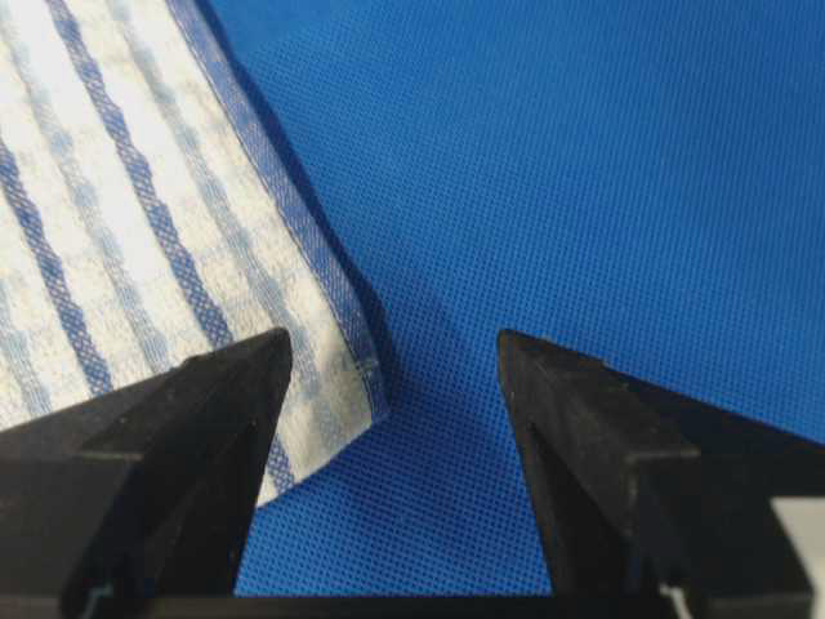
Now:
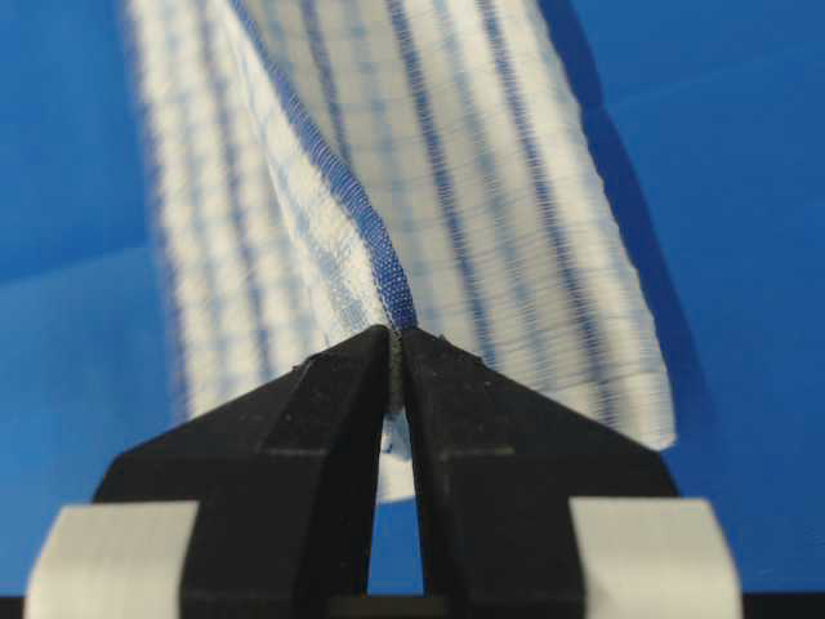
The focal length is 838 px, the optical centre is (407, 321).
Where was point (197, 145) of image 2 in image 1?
out of view
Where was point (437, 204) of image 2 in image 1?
out of view
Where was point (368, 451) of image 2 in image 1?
on the gripper
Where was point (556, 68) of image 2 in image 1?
out of view
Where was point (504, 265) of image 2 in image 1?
out of view
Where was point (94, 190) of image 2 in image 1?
out of view
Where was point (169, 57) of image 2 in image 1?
out of view
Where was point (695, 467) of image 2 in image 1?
out of view
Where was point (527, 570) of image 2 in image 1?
on the gripper
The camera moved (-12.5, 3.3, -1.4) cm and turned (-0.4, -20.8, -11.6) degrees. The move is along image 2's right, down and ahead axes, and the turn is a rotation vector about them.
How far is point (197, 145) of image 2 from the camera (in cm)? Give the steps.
Same point in image 1: out of view, so can't triangulate
Estimated depth ≈ 26.9 cm
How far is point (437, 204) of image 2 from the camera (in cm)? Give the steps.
Same point in image 1: out of view, so can't triangulate
Estimated depth ≈ 24.1 cm
